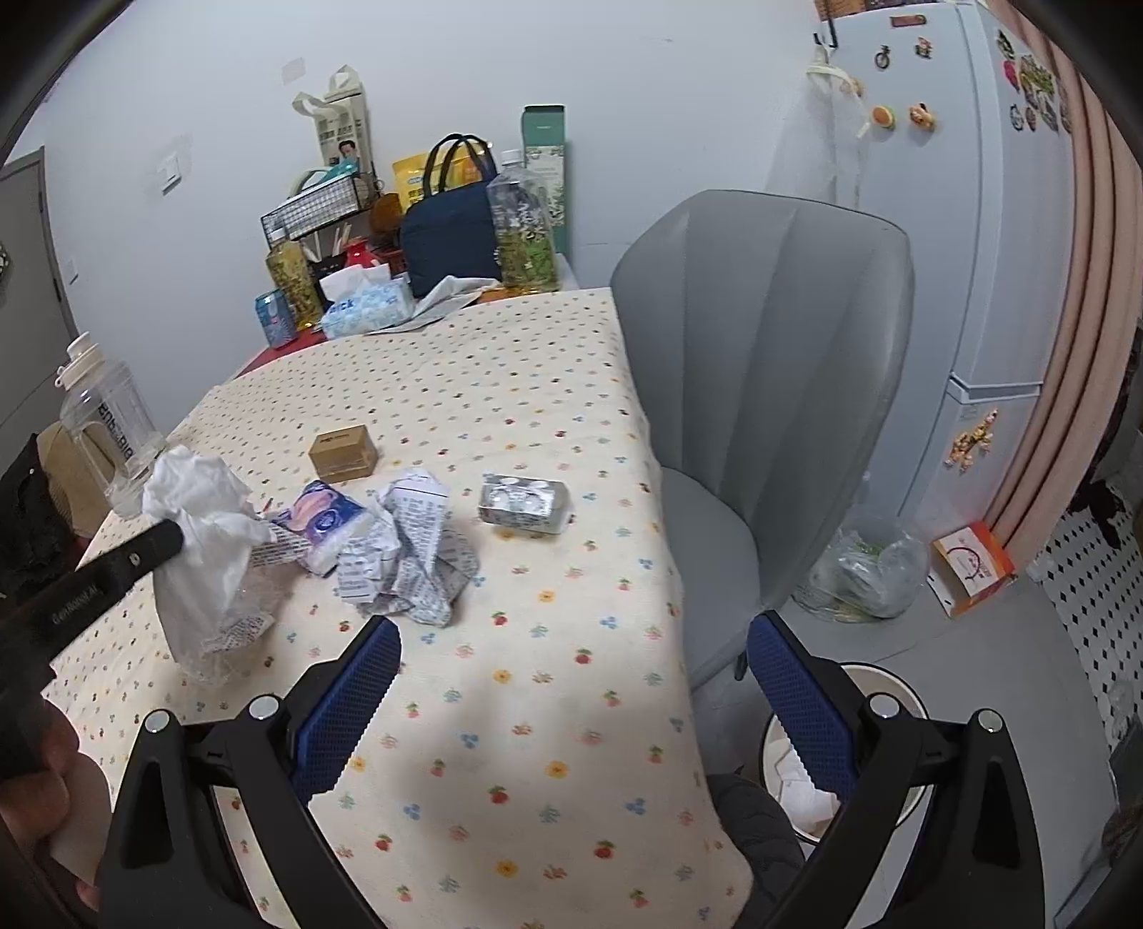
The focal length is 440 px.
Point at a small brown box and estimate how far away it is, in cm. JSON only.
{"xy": [343, 451], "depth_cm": 29.4}
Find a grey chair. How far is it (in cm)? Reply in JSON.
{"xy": [758, 401], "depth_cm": 54.8}
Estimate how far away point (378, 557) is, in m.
0.19
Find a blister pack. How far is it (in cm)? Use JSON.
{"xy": [526, 504], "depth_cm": 22.5}
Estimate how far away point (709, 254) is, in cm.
54.7
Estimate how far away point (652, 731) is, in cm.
15.7
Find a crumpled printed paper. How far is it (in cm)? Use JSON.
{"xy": [415, 558], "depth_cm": 19.4}
